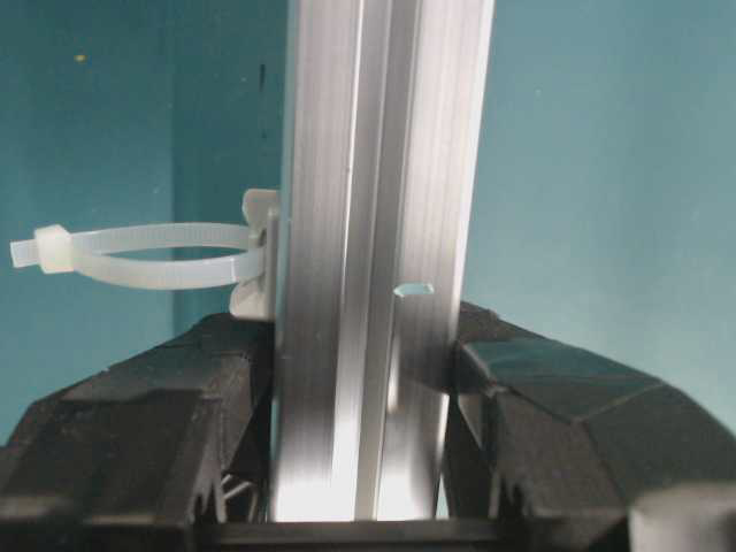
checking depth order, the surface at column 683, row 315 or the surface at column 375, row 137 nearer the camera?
The surface at column 375, row 137.
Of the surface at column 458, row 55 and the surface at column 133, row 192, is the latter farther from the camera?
Yes.
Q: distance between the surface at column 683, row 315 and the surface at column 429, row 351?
136 millimeters.
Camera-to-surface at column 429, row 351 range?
118 millimeters.
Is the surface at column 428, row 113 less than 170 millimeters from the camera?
Yes.
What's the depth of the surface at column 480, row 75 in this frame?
112 millimeters.
